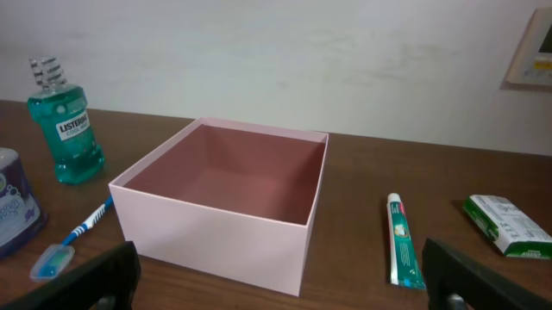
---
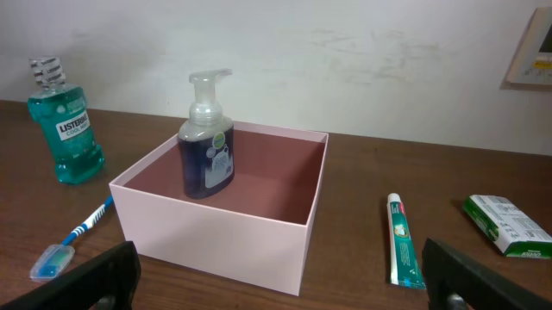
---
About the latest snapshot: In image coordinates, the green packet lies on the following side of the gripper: right.
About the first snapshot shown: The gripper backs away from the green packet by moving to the left.
